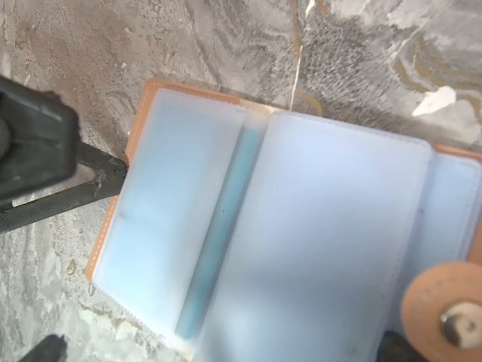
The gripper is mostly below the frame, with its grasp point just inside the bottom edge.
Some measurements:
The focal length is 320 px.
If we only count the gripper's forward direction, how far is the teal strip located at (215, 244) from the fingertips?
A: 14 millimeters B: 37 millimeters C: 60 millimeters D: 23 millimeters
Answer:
B
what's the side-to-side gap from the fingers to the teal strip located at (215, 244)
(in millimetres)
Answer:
left by 4 millimeters
